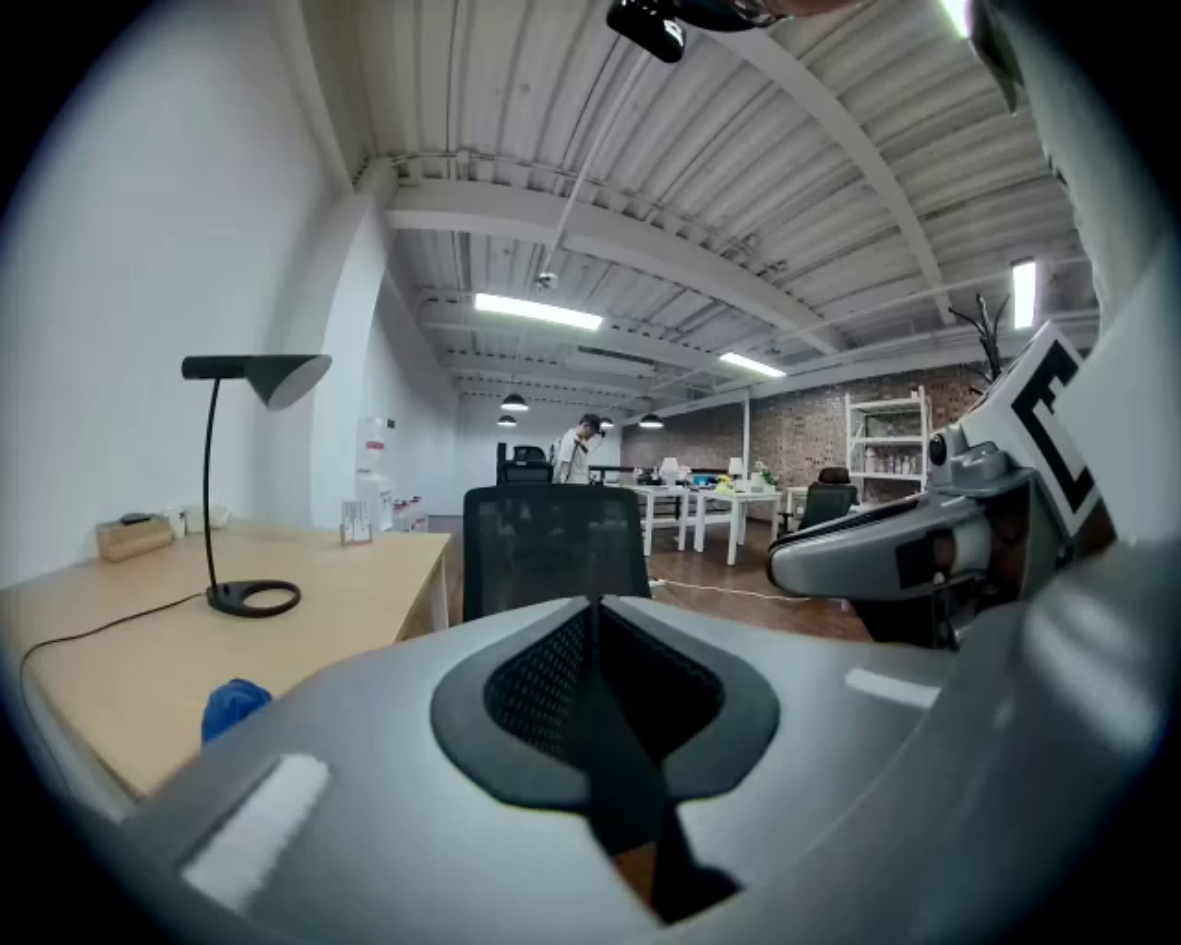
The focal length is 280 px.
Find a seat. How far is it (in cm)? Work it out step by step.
Location: (539, 543)
Opposite edges: (464, 555), (641, 533)
Size in the image = sqrt((641 - 464)^2 + (555 - 533)^2) = 178 px
Actual size ≈ 47.5 cm
Depth = focal length * actual size / size in the image = 280 * 47.5 / 178 = 74.7 cm
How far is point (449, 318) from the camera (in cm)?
292.7
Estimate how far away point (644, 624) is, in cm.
8.2
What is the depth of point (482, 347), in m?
4.25
